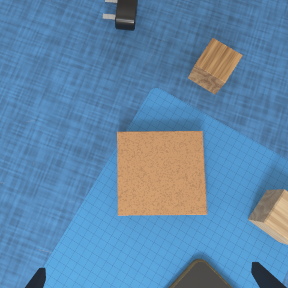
Please find the distance between the box seen at (x=161, y=173) and the gripper's fingertips.
Options: 81.4cm | 37.9cm | 17.7cm
17.7cm
Give the two-axis move, ignoring depth, that centers the gripper on the plug.
Options: 1.0cm to the left, 15.5cm up | 1.0cm to the left, 15.5cm down
1.0cm to the left, 15.5cm up
Along the approach axis only, how far from the fingertips to the cube seen at (x=284, y=217)?
Options: 8.6cm | 3.2cm | 14.1cm | 5.2cm
14.1cm
How far in the gripper's pointing direction does the plug lie beyond the fingertips?
Options: 24.5cm | 13.1cm | 45.7cm
24.5cm
teleop check: sideways distance from claw to the cube seen at (x=284, y=217)?
Options: 14.3cm to the left | 14.3cm to the right
14.3cm to the right
